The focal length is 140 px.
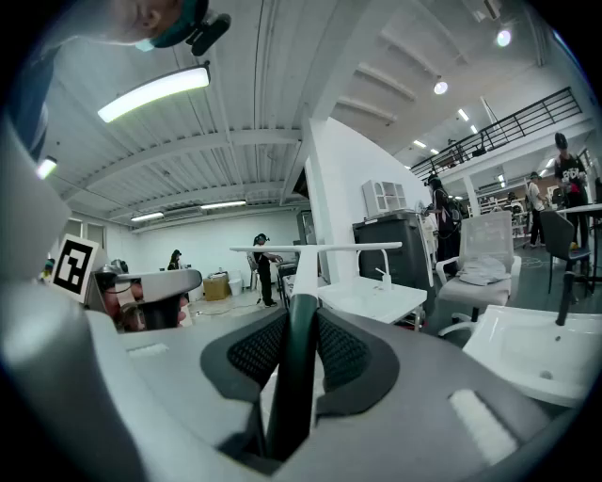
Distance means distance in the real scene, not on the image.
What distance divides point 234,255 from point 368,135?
6970 millimetres

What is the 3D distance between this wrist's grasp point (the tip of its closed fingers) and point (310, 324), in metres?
0.020

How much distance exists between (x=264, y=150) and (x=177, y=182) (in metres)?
2.036

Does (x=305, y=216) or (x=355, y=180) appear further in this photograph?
(x=305, y=216)

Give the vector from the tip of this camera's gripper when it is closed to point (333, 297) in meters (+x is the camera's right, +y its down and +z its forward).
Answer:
(0.217, 0.367, 0.839)

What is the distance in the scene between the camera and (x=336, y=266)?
1319mm

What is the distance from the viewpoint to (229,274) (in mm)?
4087

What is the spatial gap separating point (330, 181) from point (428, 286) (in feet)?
4.569

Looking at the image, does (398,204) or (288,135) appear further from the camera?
(398,204)

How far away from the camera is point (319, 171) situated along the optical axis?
1.364 meters

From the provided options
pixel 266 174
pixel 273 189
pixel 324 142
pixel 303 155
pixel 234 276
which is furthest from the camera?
pixel 234 276

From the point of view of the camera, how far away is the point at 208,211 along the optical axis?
155.61 inches

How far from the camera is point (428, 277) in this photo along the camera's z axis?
1.061 meters

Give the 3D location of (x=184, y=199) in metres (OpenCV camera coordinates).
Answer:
(-2.885, -0.953, 2.800)

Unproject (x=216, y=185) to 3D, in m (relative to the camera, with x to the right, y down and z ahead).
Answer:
(-2.051, -1.238, 2.946)

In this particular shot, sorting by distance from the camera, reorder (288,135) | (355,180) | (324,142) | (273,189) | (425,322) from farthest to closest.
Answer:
1. (273,189)
2. (355,180)
3. (288,135)
4. (324,142)
5. (425,322)

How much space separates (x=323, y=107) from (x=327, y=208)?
1.131 metres

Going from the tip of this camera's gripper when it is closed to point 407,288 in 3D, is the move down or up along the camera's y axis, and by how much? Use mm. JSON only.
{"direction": "down", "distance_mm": 274}

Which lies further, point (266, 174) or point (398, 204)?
point (266, 174)

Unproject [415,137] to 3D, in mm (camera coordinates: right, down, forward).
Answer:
(4227, -3805, 3872)

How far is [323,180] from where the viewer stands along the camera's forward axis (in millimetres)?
1323

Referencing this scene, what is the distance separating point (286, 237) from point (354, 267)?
3441 millimetres

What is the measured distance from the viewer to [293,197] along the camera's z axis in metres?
3.993

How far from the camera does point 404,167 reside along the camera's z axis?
305.7cm

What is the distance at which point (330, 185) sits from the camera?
133.5 centimetres

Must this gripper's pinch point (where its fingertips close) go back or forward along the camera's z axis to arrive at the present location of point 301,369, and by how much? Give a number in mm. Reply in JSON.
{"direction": "back", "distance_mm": 33}

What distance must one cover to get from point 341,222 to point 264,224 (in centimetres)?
352.1
